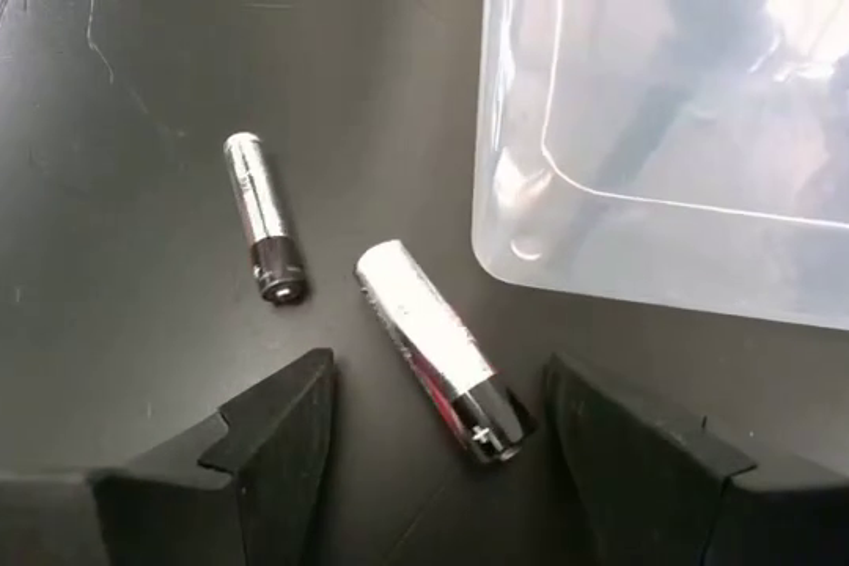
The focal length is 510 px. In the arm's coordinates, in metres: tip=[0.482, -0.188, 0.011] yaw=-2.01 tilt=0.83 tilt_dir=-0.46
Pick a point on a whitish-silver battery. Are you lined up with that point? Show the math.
Whitish-silver battery: pixel (439, 349)
Where the gripper would land if it went straight down: (443, 376)
Gap right in the picture: about -0.002 m
Gap up in the picture: about 0.001 m
Picture right, in the arm's axes = (cos(yaw), sin(yaw)) = (cos(-2.01), sin(-2.01)) = (-0.425, -0.905)
Picture up, in the arm's axes = (-sin(yaw), cos(yaw)) = (0.905, -0.425)
Move = gap right * picture right + gap up * picture up = -0.002 * (-0.425, -0.905) + 0.001 * (0.905, -0.425) = (0.002, 0.001) m
Target = tip + move = (0.482, -0.188) + (0.002, 0.001) = (0.484, -0.187) m
Length of the move = sqrt(0.002^2 + 0.001^2) = 0.002 m
Lined up (within 0.02 m)? 0.002 < 0.02, so yes
